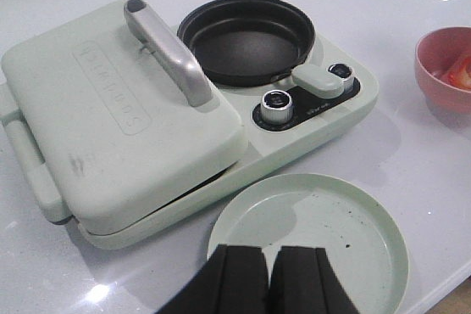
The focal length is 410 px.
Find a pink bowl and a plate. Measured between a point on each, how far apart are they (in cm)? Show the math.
Pink bowl: at (443, 48), depth ~ 54.8 cm
Plate: at (294, 210), depth ~ 43.2 cm
Gap in the image plane ~ 28.6 cm
Depth gap = 54.8 - 43.2 = 11.6 cm
Straight-line distance = sqrt(gap in the image plane**2 + depth gap**2) = sqrt(28.6**2 + 11.6**2) = 30.9 cm
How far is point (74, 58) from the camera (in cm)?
41.9
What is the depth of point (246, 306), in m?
0.088
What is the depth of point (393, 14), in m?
0.669
